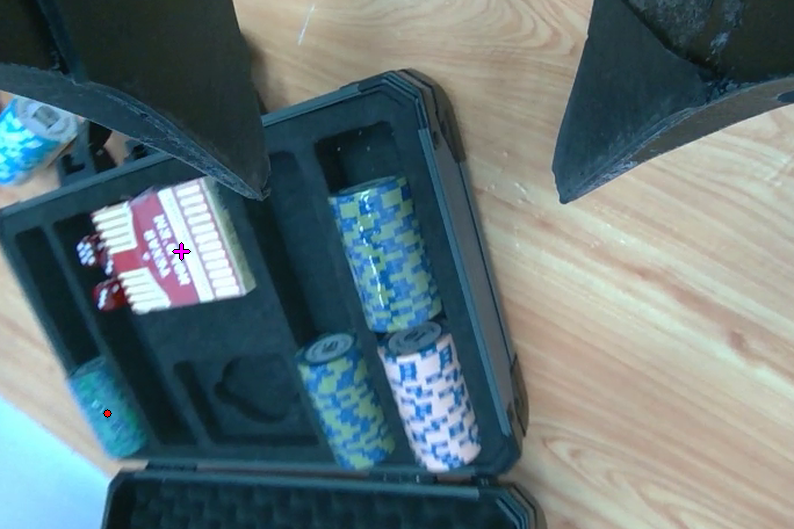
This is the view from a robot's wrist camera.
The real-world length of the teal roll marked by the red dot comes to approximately 7.5 cm.
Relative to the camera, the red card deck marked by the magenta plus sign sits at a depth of 27.4 cm.
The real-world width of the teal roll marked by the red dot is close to 3.2 cm.
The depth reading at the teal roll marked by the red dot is 35.1 cm.
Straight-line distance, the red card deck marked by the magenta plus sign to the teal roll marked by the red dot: 16.5 cm.
